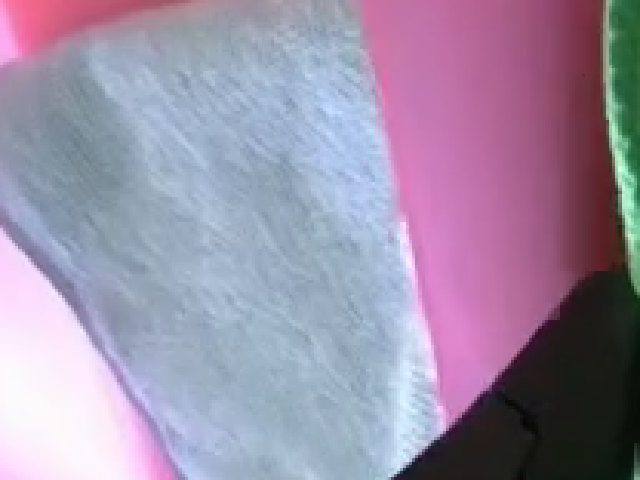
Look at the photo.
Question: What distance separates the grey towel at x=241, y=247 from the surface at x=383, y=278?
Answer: They're about 1.4 inches apart.

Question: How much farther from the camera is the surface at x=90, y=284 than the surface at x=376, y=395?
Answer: The surface at x=90, y=284 is farther by 1.9 inches.

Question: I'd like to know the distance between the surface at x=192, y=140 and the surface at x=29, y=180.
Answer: roughly 2.2 inches

